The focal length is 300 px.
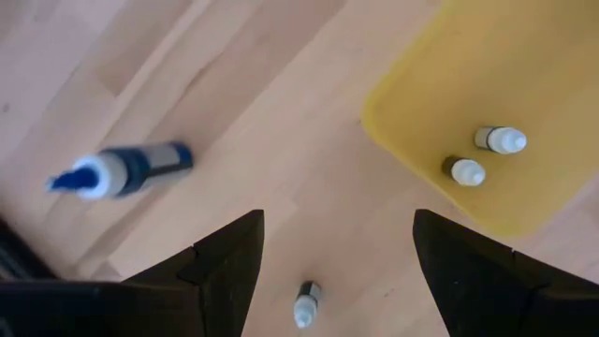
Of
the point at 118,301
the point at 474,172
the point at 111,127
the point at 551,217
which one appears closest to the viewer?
the point at 118,301

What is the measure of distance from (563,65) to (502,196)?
0.102 meters

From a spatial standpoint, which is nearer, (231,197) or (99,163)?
(99,163)

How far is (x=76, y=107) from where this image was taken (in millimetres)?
259

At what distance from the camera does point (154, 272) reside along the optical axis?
62 millimetres

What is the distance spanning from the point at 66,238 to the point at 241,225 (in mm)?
282

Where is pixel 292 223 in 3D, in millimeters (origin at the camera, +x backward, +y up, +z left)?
(-260, -44, 8)

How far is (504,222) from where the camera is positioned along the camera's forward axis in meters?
0.238

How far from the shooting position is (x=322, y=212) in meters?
0.255

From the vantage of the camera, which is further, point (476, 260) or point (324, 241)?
point (324, 241)

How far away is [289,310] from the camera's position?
275 millimetres

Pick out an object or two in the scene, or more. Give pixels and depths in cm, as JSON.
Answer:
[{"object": "blue-topped bottle", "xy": [123, 170], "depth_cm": 18.6}]

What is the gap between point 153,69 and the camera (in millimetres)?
248

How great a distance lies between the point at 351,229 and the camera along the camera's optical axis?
0.836 feet

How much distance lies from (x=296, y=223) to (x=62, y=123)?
0.732ft

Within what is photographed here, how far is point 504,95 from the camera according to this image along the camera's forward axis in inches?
8.80

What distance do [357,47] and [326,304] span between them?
0.715 feet

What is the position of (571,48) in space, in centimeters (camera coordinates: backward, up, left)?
(-21.3, 8.8, -19.1)
